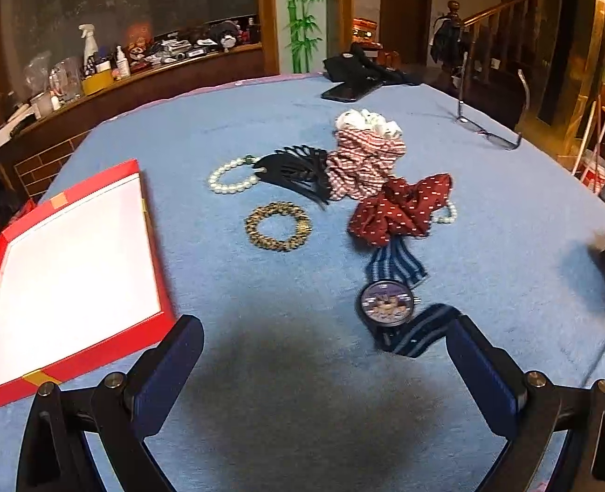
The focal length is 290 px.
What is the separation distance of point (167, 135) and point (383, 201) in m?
0.417

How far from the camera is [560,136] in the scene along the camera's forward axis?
3.762 feet

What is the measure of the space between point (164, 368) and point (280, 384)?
10.5 cm

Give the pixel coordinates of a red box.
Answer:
(72, 258)

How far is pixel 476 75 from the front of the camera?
2260mm

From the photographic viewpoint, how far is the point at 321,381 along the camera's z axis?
6.51 inches

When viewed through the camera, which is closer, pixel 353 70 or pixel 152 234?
pixel 152 234

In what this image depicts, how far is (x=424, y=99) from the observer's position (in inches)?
20.48

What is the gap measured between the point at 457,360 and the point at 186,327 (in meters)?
0.103

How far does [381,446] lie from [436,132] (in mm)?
434

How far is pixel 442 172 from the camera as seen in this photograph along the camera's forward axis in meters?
0.317

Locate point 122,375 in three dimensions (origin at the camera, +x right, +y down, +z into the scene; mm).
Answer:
(-55, 39, 68)

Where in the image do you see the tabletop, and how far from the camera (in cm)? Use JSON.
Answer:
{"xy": [282, 412], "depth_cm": 15.3}

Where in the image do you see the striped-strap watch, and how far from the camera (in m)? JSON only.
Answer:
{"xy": [387, 302], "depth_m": 0.189}

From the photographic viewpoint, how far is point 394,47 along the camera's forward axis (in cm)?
352.6

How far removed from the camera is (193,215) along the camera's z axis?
0.935ft

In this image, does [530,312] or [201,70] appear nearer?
[530,312]

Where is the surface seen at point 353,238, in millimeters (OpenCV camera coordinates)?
(44, -6, 248)

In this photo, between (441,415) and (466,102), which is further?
(466,102)

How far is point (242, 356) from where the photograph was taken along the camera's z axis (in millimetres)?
180
